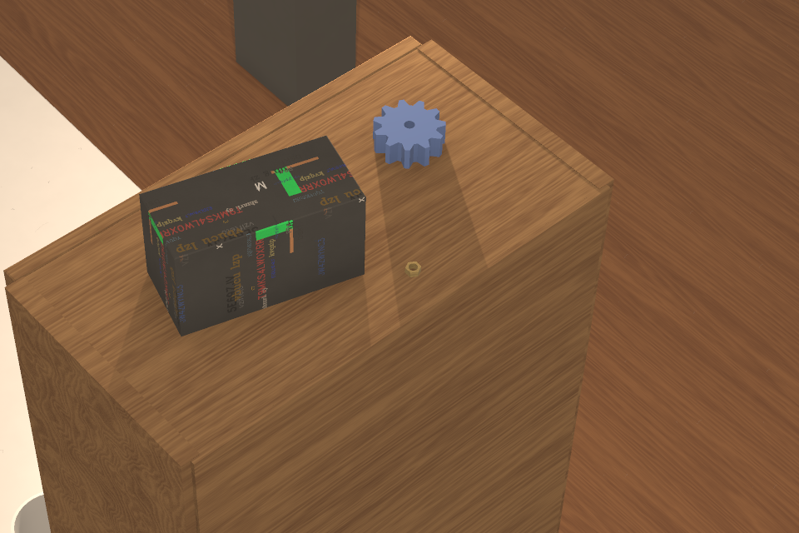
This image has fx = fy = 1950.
Prompt: How far away from the viewer does the spot at (x=406, y=164) sit?
Response: 4.6 ft

Prompt: please estimate depth for the box @ (x=254, y=234)
Response: 4.1 ft

Prompt: How far does the nut @ (x=413, y=266) lie from the point of view of this shot?
Response: 4.4 ft

Prompt: How far would I have to move to get from the nut @ (x=413, y=266) to the gear @ (x=409, y=133) in a straight line?
Response: 0.4 ft

